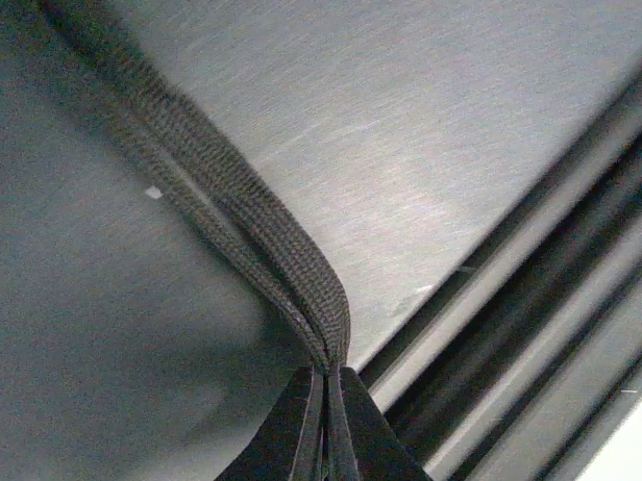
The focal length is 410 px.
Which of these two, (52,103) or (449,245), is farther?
(449,245)

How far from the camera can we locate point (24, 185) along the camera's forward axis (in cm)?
7.8

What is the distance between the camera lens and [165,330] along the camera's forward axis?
90 mm

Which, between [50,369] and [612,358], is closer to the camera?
[50,369]

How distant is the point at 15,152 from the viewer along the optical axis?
7.7 centimetres

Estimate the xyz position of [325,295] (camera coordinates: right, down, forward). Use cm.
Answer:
(0.1, 1.3, 9.7)

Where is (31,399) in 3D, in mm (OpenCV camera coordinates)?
(-61, 33, 85)

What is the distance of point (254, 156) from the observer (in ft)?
0.302

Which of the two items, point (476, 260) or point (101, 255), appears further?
point (476, 260)

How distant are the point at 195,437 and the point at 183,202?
5.6 cm

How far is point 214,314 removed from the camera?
0.094 metres

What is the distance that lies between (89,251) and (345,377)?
0.059 metres

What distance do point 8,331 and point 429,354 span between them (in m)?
0.102

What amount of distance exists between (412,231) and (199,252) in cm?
5.4

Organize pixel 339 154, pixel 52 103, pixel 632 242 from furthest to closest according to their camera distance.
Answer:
pixel 632 242 → pixel 339 154 → pixel 52 103

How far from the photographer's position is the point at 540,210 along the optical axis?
0.391ft

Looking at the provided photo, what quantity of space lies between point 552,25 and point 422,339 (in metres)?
0.095

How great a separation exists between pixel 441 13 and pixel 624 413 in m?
0.153

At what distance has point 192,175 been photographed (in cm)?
8.5

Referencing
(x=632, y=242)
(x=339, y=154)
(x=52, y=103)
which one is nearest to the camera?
(x=52, y=103)

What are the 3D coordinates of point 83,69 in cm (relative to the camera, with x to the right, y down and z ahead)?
(-4.5, -3.3, 7.8)

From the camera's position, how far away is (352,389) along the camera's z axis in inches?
3.06

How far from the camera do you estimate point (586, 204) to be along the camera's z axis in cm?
13.5
